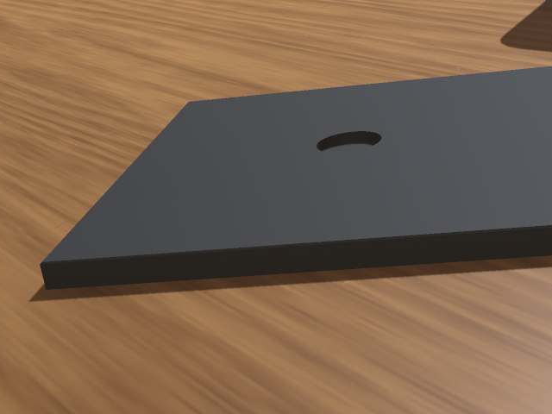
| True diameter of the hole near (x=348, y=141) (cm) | 2 |
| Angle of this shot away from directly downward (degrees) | 70 |
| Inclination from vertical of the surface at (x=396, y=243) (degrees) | 0 |
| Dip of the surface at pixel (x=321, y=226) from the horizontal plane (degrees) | 0 |
